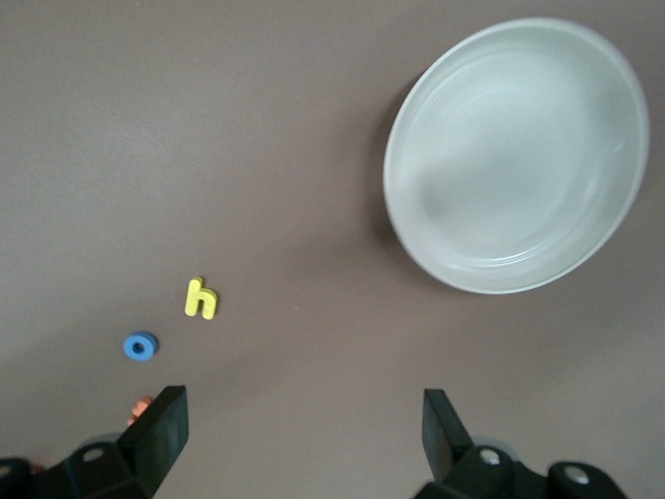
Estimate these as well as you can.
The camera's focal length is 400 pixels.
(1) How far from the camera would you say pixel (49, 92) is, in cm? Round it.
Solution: 28
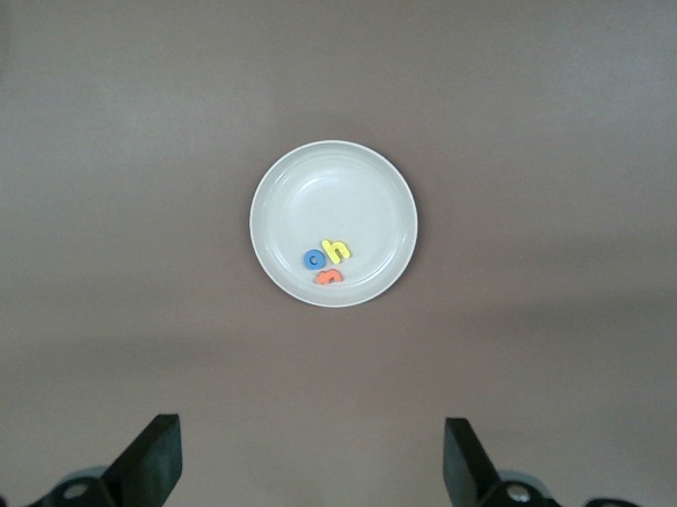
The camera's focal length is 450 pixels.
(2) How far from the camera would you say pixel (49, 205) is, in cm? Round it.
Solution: 58
